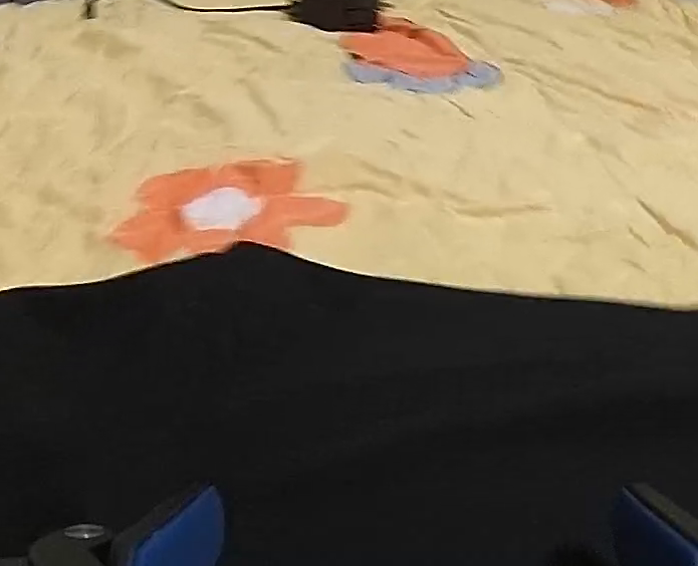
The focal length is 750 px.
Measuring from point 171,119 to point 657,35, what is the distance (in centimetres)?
50.2

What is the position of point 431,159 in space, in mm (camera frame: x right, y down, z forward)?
(41, -62, 372)

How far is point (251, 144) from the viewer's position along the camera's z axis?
0.376m

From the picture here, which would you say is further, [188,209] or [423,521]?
[188,209]

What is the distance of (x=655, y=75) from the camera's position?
54.4 cm

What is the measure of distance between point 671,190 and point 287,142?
20.1 centimetres

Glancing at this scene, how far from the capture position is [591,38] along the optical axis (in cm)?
62.0

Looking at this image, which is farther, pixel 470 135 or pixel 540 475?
pixel 470 135

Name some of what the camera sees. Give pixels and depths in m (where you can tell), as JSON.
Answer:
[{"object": "yellow flowered bedspread", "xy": [492, 179], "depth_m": 0.356}, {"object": "cable", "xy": [224, 9]}, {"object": "black pants", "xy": [442, 399], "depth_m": 0.206}]

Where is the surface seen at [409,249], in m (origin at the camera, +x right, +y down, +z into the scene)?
(0.024, -0.013, 0.296)

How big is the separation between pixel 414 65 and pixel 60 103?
0.776 feet

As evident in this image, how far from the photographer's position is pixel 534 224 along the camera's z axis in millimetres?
322

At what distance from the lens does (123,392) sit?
20.0 centimetres

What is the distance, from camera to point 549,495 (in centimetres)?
17.7

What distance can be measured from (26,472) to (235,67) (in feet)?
1.201

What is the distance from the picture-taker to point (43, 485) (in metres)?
0.167

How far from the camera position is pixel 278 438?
192 millimetres
